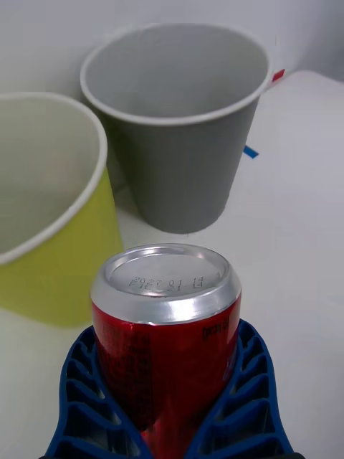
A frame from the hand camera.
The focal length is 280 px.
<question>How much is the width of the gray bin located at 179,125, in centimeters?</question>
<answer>My estimate is 18.5 cm.</answer>
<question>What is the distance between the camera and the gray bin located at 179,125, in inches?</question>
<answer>Looks like 10.1 in.</answer>
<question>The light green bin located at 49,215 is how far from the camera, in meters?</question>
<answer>It's about 0.399 m away.</answer>
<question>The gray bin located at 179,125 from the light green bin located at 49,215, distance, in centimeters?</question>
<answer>Just about 24.1 cm.</answer>
